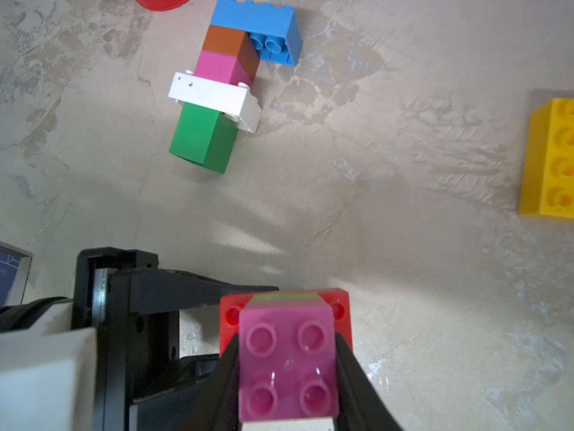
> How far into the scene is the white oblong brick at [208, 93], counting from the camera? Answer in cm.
18.1 centimeters
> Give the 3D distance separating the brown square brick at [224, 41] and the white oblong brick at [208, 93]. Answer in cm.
3.8 centimeters
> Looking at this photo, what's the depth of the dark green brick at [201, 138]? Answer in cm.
18.0 centimeters
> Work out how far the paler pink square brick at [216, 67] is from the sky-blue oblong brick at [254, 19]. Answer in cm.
4.2 centimeters
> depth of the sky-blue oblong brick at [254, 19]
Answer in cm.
17.6 centimeters
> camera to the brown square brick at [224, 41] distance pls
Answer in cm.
18.1 centimeters
